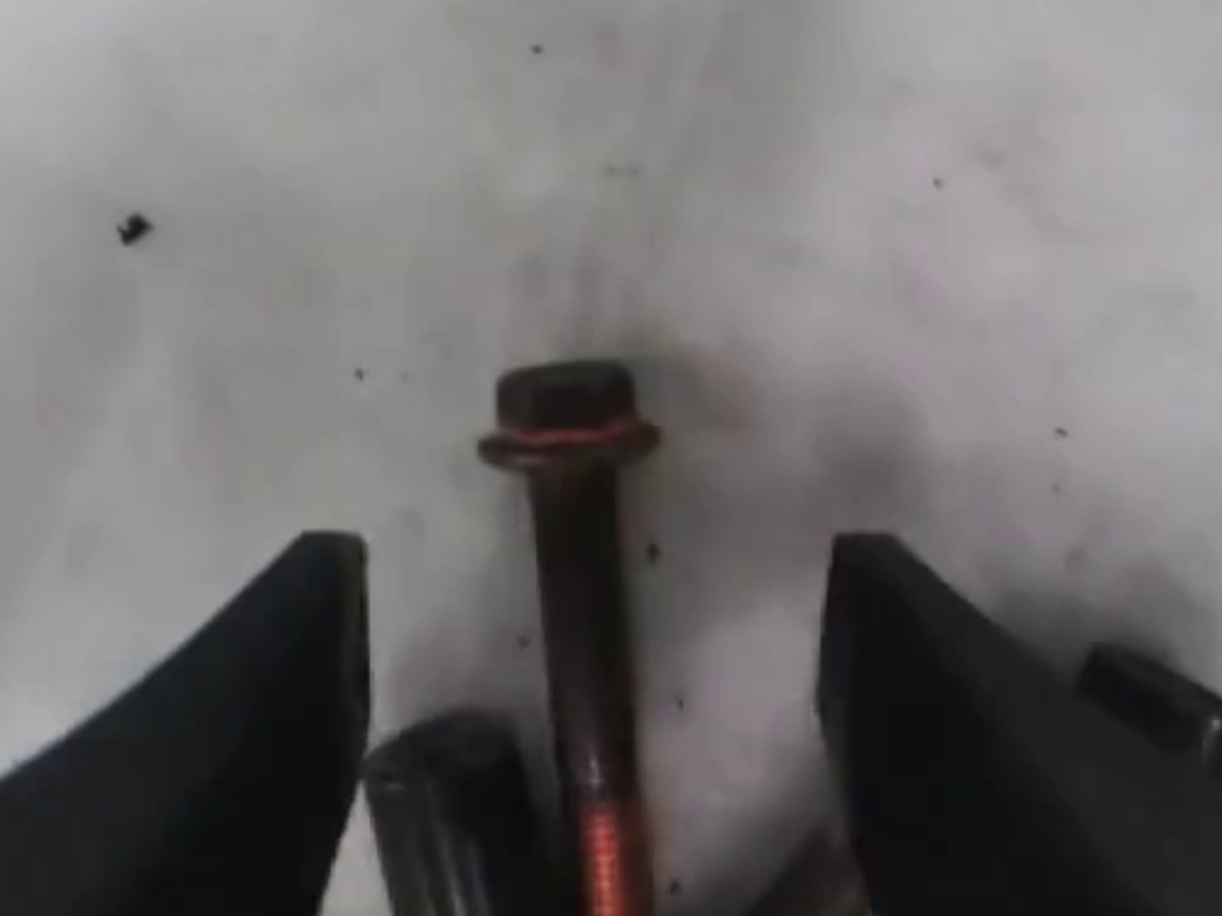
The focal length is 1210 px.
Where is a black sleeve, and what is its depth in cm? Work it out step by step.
Position in the image: (446, 821)
Edges: (381, 867), (537, 813)
Size in the image = √((537 − 381)² + (867 − 813)²) = 165 px
Real size ≈ 1.6 cm
Distance from the camera = focal length × real size ÷ size in the image = 1210 × 1.6 ÷ 165 = 11.7 cm
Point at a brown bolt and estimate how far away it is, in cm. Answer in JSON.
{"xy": [576, 571], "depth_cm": 13.4}
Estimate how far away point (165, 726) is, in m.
0.079
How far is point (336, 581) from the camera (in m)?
0.102
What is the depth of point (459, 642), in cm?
14.8
